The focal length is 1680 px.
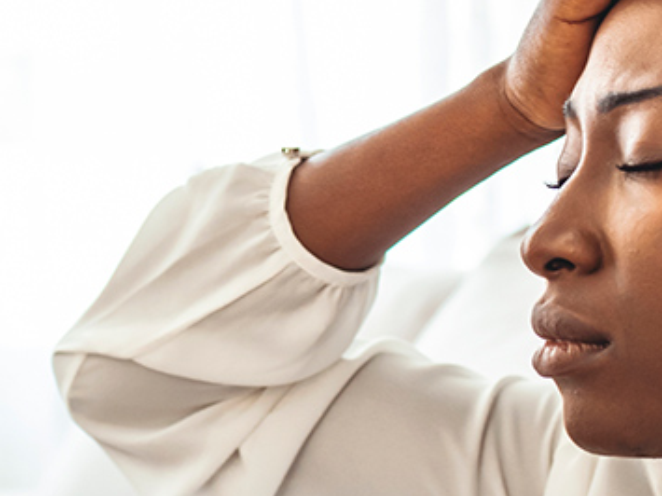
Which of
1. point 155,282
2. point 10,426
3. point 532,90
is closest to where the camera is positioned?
point 532,90

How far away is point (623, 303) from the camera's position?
2.78 feet

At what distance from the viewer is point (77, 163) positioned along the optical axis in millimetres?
2675

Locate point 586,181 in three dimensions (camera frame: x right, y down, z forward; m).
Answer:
(0.13, -0.03, 0.88)

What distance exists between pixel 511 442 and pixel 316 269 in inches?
7.0

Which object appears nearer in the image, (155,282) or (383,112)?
(155,282)

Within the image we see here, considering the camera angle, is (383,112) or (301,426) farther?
(383,112)

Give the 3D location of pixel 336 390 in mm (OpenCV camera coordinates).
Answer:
(4, 101, 1179)

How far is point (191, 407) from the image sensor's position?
1196mm

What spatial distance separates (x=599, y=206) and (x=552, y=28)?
13 centimetres

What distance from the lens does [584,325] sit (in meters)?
0.86

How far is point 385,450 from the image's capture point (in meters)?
1.16

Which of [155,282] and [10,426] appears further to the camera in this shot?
[10,426]

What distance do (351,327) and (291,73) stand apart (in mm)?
1596

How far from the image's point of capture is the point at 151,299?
118cm

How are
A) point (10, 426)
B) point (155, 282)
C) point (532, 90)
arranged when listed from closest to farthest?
1. point (532, 90)
2. point (155, 282)
3. point (10, 426)

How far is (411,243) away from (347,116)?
24cm

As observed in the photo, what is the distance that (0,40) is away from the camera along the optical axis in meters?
2.65

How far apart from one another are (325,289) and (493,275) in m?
0.50

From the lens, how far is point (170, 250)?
1.18 metres

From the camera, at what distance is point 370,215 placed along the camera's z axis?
110cm

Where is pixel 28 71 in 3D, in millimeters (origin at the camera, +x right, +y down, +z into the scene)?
(-480, -279, 2661)

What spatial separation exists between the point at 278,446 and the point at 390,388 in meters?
0.09
